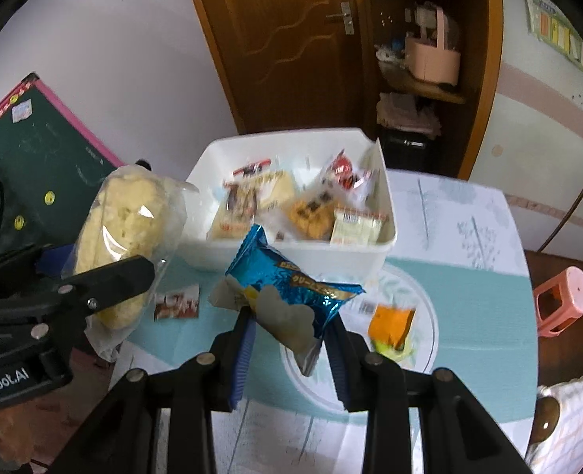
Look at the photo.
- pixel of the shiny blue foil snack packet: [288, 294]
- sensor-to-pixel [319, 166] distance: 17.7 inches
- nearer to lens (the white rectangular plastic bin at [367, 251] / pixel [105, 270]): Pixel [105, 270]
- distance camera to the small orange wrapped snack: 9.3 inches
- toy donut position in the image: Not found
